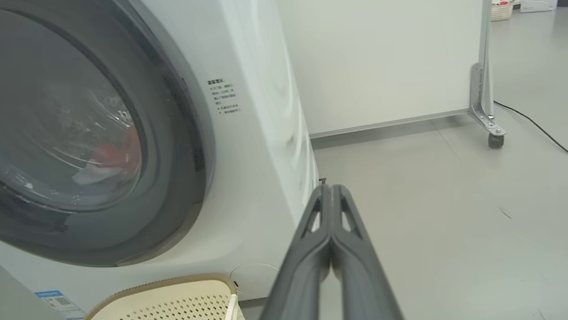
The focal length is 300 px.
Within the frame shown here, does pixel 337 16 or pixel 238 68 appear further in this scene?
pixel 337 16

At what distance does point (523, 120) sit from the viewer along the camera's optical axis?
0.957 meters

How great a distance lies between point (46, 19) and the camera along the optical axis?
0.353 metres

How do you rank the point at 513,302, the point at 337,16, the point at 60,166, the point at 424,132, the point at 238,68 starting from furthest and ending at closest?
the point at 424,132 → the point at 337,16 → the point at 60,166 → the point at 513,302 → the point at 238,68

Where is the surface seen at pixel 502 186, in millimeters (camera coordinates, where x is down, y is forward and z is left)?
(67, 708, -577)

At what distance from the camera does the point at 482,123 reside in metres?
0.896

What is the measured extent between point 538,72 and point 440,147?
83.5cm

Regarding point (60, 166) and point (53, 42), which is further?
point (60, 166)

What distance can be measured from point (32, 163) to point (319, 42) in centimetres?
76.3

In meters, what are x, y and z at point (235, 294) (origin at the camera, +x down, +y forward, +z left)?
(0.216, 0.463, 0.079)

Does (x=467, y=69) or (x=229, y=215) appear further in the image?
(x=467, y=69)

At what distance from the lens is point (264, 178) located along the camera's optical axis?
44.0 centimetres

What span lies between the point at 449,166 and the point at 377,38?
45.0cm

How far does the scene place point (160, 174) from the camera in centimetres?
41.2

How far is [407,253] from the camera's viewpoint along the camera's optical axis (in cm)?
61.7

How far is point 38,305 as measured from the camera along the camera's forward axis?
0.781m

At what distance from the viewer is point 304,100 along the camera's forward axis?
1.027m

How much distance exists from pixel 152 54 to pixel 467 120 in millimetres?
1114

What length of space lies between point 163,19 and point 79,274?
19.75 inches

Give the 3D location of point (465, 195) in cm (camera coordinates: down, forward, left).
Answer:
(9.1, 72.0, -48.0)

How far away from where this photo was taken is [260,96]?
0.410m

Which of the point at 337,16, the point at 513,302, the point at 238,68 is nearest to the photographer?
the point at 238,68

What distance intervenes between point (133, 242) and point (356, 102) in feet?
2.603
